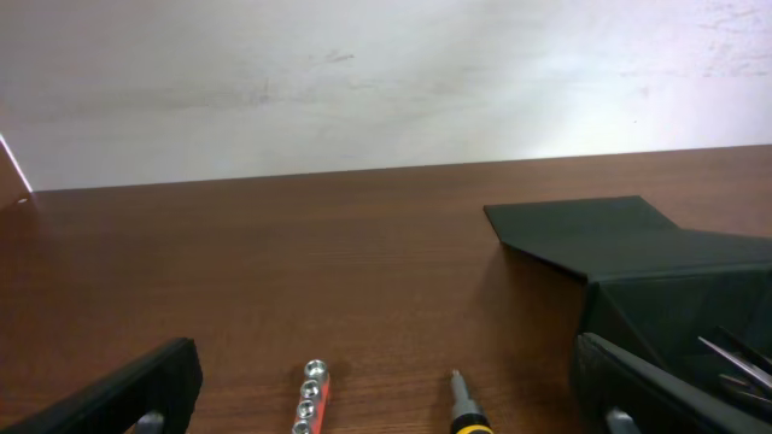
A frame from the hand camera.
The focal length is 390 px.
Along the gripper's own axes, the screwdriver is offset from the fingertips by five centimetres to the right, fourteen centimetres down and nine centimetres forward.
